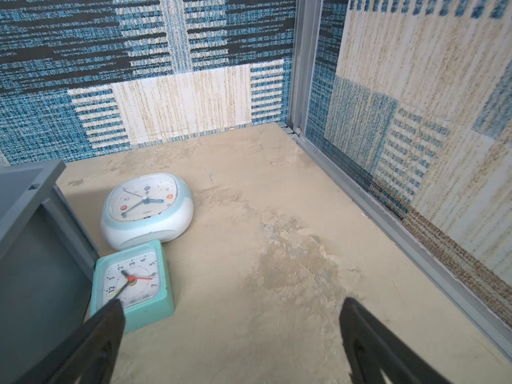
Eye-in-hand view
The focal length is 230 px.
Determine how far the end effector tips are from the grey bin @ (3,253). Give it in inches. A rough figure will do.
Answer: Approx. 6 inches
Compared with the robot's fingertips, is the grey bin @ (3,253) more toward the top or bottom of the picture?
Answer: Top
